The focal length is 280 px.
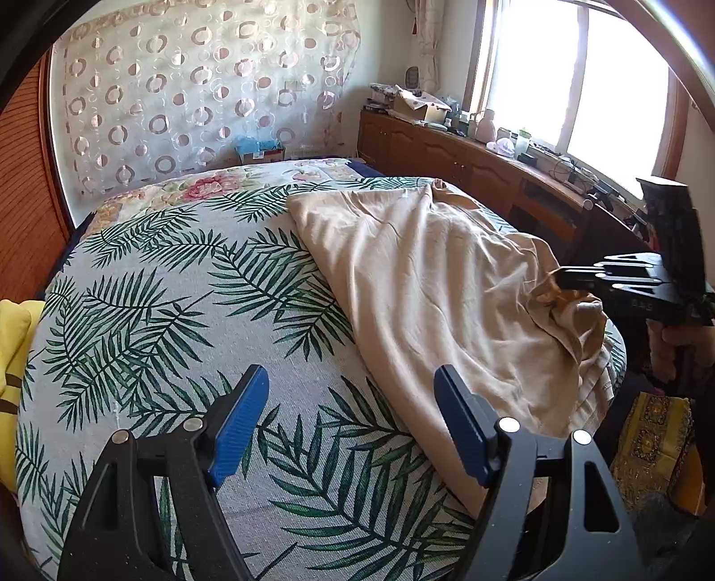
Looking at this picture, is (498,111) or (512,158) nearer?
(512,158)

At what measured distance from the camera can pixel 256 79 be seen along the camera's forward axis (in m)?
1.34

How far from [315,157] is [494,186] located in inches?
54.12

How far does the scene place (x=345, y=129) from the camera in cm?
190.0

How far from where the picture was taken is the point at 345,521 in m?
0.12

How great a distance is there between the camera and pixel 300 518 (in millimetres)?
113

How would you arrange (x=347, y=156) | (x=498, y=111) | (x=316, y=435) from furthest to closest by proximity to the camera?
1. (x=347, y=156)
2. (x=498, y=111)
3. (x=316, y=435)

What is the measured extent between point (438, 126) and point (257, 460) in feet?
6.04

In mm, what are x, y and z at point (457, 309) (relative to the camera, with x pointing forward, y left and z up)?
(222, -90, -7)

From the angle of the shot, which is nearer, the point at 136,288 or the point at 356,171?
the point at 136,288

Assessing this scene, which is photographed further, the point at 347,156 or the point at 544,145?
the point at 347,156

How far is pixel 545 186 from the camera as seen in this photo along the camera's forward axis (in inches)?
36.47

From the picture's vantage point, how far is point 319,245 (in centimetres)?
26.6

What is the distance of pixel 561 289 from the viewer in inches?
8.15

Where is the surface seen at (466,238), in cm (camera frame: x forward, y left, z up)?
(27.2, -12.3, 6.6)

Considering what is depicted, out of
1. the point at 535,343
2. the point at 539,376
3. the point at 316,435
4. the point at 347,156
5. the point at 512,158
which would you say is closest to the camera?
the point at 316,435

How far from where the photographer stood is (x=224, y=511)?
0.350 feet

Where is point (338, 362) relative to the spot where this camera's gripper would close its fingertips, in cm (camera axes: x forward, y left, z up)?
(6.1, 0.8, -0.9)

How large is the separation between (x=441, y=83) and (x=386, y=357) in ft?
7.30

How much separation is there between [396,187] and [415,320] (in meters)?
0.30

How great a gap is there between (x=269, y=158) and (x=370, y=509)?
1.90m

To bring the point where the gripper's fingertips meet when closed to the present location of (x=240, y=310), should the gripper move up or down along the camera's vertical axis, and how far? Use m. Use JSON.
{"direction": "up", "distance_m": 0.027}

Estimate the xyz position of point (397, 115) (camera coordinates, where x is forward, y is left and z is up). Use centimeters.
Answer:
(157.9, -32.2, 127.3)

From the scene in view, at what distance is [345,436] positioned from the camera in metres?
0.15

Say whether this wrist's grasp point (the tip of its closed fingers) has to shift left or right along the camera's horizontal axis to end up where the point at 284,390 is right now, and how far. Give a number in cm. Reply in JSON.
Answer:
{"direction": "left", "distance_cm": 4.3}

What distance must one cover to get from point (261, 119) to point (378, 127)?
863 mm

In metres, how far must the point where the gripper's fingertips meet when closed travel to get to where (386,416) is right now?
0.06
